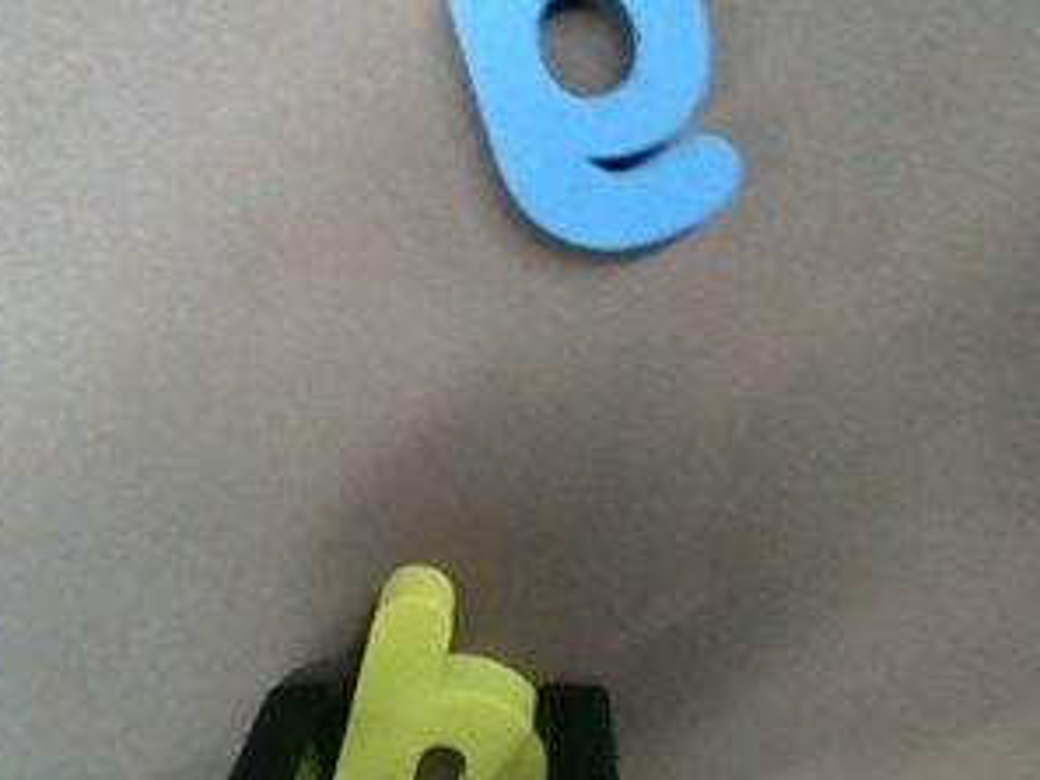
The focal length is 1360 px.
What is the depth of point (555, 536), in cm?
15.1
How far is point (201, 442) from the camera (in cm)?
14.9
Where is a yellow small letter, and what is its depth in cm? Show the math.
Location: (428, 729)
Edges: (351, 708), (546, 754)
Size in the image = √((546 - 351)² + (754 - 708)²) = 200 px
True size ≈ 2.2 cm
Distance from the camera = focal length × true size / size in the image = 1360 × 2.2 / 200 = 15.0 cm
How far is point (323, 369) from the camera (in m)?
0.147
